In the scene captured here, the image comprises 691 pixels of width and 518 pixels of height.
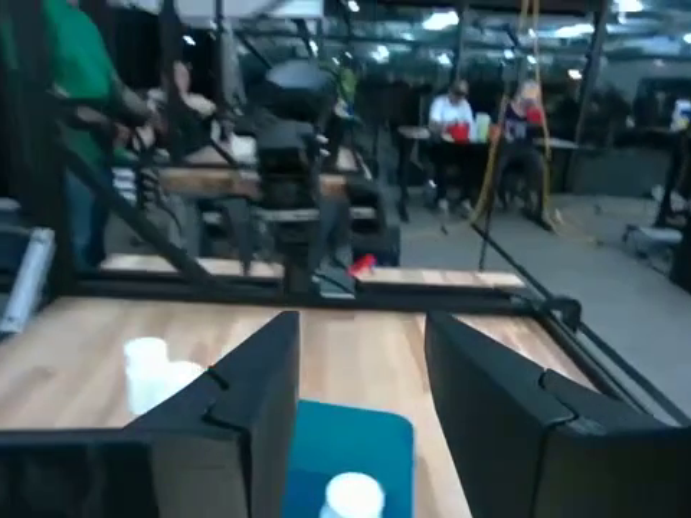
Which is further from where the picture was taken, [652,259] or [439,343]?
[652,259]

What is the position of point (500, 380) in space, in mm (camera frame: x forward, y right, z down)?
(71, 23, 18)

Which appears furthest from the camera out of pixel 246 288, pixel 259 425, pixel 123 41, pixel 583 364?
pixel 123 41

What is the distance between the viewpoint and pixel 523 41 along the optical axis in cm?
420.7

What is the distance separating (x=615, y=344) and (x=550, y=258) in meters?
1.248

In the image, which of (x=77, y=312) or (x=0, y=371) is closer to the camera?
(x=0, y=371)

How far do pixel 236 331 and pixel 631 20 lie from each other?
195.80 inches

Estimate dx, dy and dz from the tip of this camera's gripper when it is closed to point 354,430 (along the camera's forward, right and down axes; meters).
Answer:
(0.286, 0.001, 0.127)

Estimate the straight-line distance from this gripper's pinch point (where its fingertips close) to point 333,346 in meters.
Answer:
0.519

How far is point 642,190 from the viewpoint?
4.645 m

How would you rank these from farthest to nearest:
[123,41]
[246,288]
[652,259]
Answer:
[652,259] > [123,41] > [246,288]

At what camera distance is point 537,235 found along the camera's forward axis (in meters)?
4.098

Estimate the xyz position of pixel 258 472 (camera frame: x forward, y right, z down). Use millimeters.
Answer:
(69, -13, 32)

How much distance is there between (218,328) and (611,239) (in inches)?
159.91

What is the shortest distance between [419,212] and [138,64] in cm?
247.5

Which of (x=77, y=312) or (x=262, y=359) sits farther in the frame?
(x=77, y=312)

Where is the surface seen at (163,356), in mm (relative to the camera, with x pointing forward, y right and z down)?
(459, -182, 97)

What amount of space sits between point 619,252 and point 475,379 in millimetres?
4340

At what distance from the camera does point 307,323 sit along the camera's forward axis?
669 mm

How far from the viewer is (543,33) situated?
4.231 metres

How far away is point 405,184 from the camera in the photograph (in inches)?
158.97

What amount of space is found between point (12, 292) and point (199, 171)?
3.264 feet

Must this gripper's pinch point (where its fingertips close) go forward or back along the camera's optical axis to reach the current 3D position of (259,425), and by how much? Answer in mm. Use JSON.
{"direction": "back", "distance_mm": 42}

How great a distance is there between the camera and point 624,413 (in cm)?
6.3

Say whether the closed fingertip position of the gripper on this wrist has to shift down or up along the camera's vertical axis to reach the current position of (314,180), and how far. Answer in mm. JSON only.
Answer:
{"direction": "up", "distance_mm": 96}

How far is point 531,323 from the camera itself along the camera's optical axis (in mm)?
716

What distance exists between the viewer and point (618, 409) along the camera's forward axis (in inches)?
2.52
